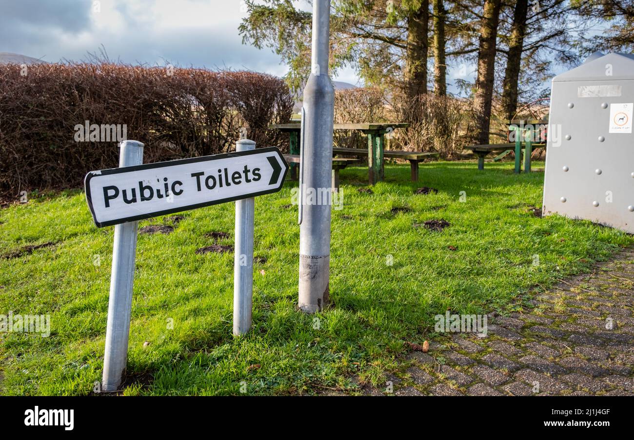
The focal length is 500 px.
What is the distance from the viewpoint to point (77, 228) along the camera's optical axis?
661cm

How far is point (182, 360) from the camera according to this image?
325 cm

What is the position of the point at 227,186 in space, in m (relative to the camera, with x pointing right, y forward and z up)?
(-0.57, 3.22, 0.21)

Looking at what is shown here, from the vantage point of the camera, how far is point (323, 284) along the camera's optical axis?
389 cm

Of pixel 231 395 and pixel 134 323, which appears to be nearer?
pixel 231 395

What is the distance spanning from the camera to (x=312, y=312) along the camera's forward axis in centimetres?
385

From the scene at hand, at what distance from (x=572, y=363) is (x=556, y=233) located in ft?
10.3

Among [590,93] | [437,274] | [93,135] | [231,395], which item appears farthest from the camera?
[93,135]

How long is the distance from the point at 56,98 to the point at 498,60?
15.0 metres

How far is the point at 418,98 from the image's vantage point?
14.5m

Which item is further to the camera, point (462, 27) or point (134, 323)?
point (462, 27)

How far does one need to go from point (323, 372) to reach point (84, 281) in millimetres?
2863

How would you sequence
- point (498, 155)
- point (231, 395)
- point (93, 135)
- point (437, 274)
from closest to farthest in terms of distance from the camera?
point (231, 395)
point (437, 274)
point (93, 135)
point (498, 155)

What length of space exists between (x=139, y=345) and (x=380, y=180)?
19.6 feet

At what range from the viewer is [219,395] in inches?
114

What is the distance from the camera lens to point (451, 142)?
1477cm

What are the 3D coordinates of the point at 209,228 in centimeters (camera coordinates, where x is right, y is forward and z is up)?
(-134, 629, -11)

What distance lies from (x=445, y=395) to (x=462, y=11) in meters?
16.1

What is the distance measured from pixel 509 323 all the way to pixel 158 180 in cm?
277

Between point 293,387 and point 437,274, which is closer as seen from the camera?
point 293,387

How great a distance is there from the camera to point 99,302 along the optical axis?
425 cm

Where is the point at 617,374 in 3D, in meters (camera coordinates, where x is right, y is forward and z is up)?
(1.85, 3.10, -0.95)

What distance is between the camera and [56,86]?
29.2 ft
